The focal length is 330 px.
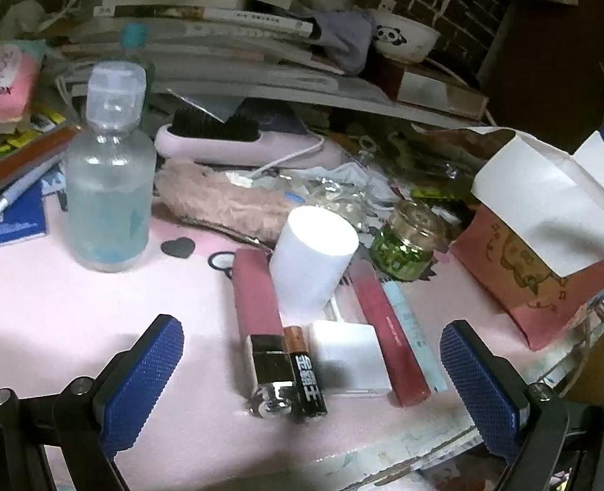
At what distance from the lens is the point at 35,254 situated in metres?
0.14

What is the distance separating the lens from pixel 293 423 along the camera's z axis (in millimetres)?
132

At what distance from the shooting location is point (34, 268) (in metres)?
0.13

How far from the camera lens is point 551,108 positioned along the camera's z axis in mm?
526

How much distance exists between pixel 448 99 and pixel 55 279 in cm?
46.7

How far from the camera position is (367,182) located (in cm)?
34.6

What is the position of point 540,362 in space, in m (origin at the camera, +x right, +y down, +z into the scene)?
(0.210, 0.107, 0.217)

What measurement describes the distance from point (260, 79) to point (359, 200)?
155mm

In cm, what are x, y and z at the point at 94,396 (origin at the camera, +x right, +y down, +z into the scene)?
(-5.3, 4.0, 6.5)

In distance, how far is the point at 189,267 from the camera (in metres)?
0.18

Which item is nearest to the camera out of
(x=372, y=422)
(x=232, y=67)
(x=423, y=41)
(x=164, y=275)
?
(x=372, y=422)

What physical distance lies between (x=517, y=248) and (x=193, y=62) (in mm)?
350

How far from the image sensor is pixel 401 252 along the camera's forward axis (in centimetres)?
22.9

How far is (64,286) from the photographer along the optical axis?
5.39 inches

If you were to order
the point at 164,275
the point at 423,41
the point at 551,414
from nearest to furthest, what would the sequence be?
the point at 551,414, the point at 164,275, the point at 423,41

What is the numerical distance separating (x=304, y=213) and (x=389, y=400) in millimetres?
111

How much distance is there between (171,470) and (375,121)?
469 millimetres

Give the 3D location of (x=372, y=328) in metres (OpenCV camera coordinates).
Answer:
(0.040, 0.048, 0.179)

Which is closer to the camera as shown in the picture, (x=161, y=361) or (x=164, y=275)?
(x=161, y=361)

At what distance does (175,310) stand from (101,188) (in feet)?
0.23

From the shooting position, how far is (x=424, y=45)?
1.158 ft

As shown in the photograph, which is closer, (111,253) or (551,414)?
(551,414)

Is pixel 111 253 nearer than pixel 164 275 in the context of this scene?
Yes
